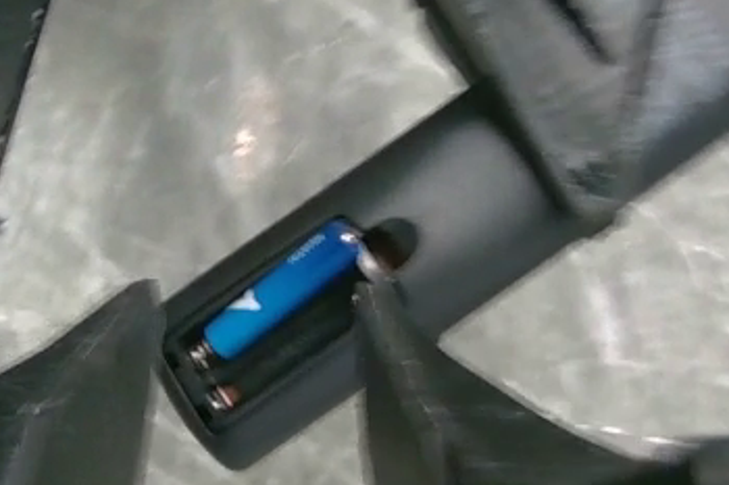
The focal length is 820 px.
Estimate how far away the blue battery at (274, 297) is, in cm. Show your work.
Real span ≈ 4.3 cm
Endpoints: (209, 349), (355, 234)
Apparent span = √((355 - 209)² + (349 - 234)²) = 186 px
Depth = focal length · real span / apparent span = 820 · 4.3 / 186 = 19.0 cm
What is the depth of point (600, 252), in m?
0.432
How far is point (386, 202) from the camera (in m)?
0.192
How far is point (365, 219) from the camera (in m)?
0.192
